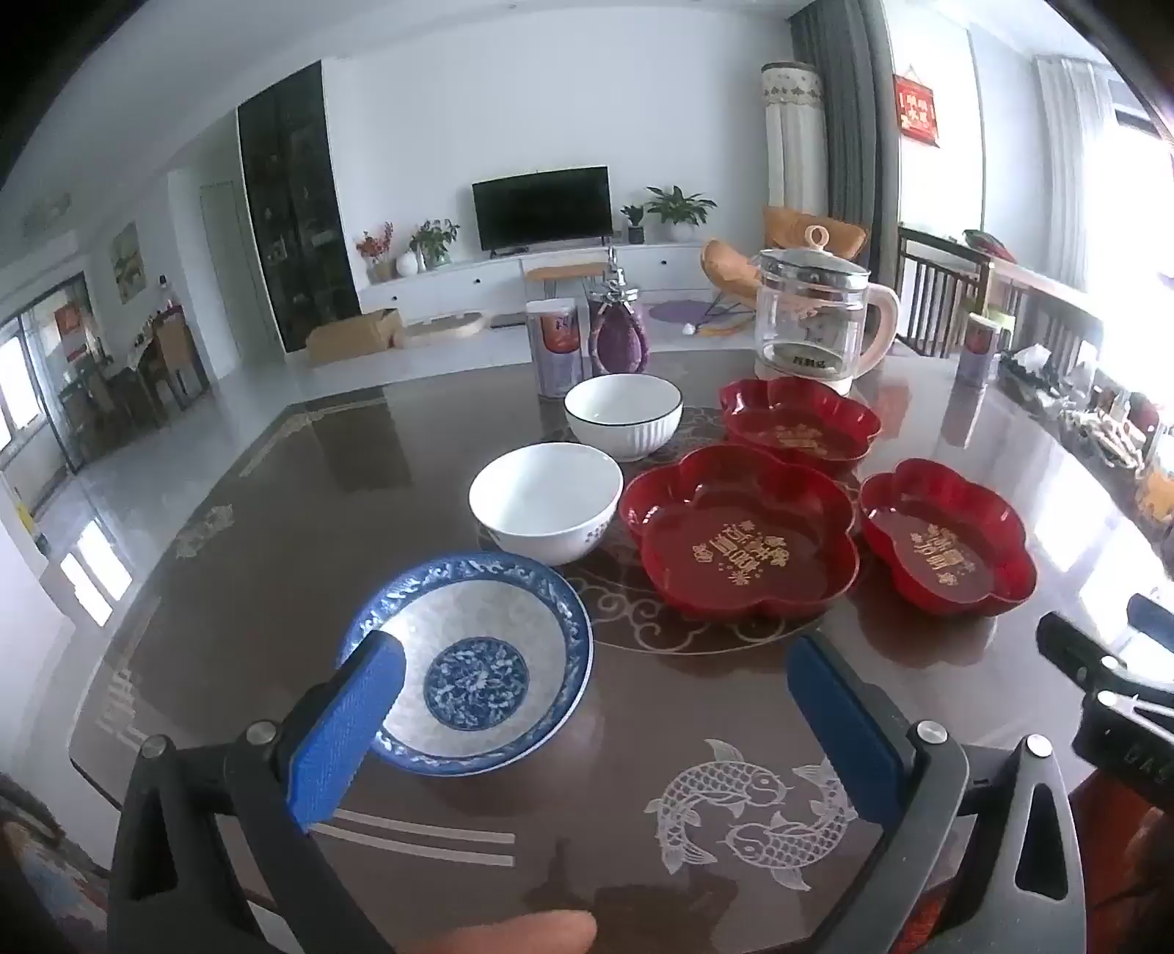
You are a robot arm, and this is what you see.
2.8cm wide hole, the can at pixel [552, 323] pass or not No.
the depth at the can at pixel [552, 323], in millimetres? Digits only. 500
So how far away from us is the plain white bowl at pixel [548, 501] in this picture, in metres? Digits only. 0.367
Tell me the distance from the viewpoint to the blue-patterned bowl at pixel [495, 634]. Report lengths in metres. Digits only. 0.287
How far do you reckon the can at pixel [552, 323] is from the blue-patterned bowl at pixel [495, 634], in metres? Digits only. 0.367
